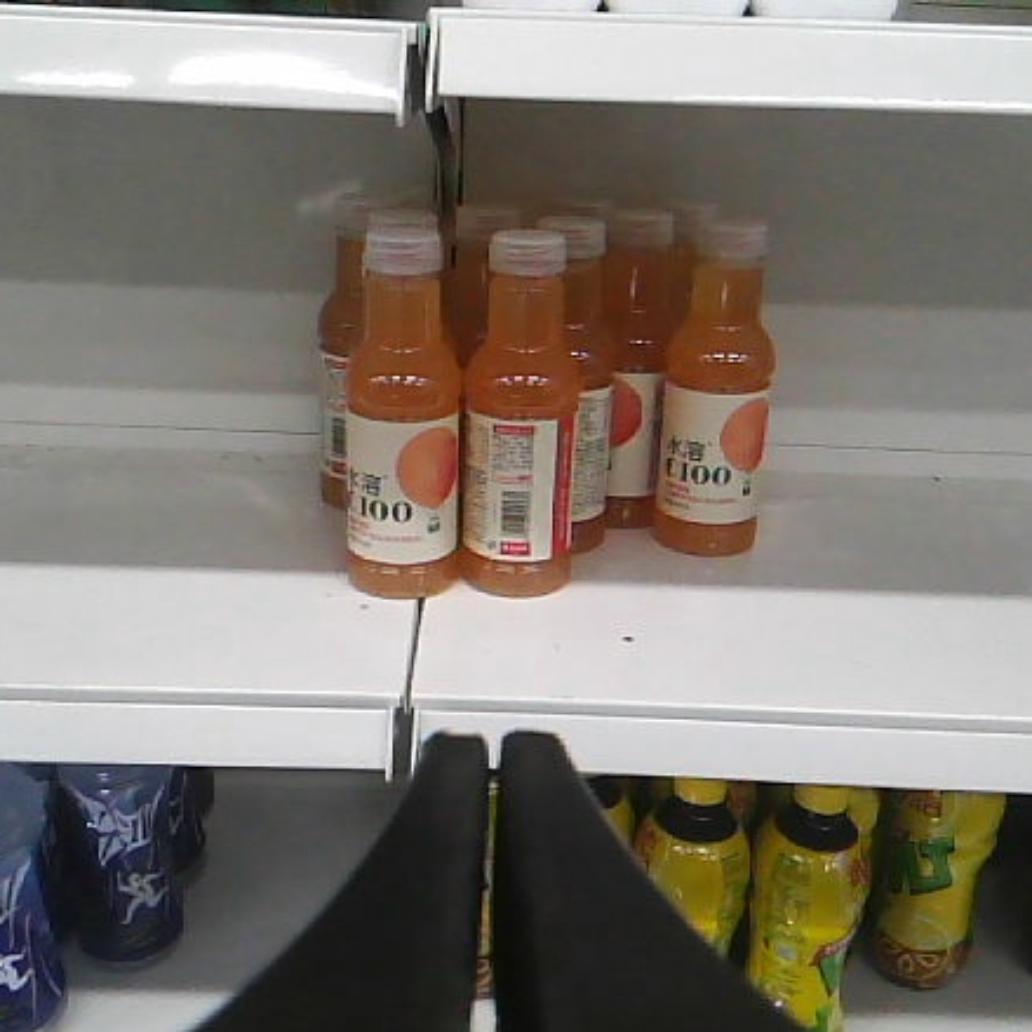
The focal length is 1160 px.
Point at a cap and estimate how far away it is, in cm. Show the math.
Pixel: (525, 252)
Endpoints: (490, 252), (563, 252)
Size in pixels = 563 − 490 = 73 px
True size ≈ 3.7 cm
Depth = focal length × true size ÷ size in pixels = 1160 × 3.7 ÷ 73 = 58.8 cm
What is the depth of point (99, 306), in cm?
81.7
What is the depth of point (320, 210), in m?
0.790
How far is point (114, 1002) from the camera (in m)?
0.753
